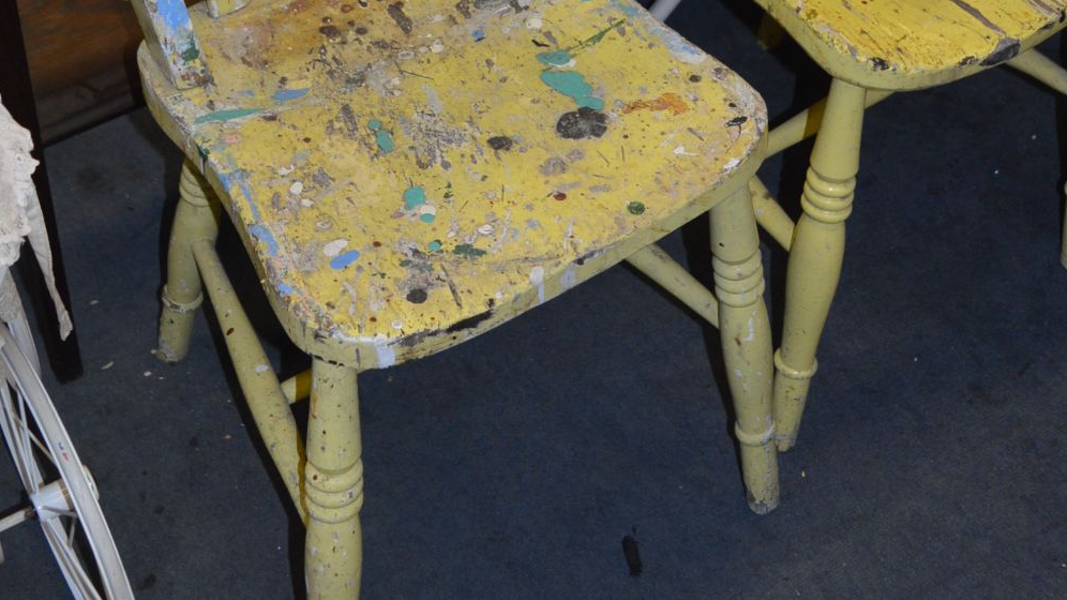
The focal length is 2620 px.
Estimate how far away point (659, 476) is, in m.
2.10
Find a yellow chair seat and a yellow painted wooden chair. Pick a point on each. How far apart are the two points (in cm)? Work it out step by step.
Yellow chair seat: at (434, 138), depth ≈ 179.7 cm
Yellow painted wooden chair: at (399, 35), depth ≈ 187.5 cm
Gap across the image ≈ 7.5 cm
Depth gap = 187.5 - 179.7 = 7.8 cm
Straight-line distance = sqrt(gap across the image^2 + depth gap^2) = sqrt(7.5^2 + 7.8^2) = 10.8 cm
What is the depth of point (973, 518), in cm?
206.5
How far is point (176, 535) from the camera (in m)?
2.05
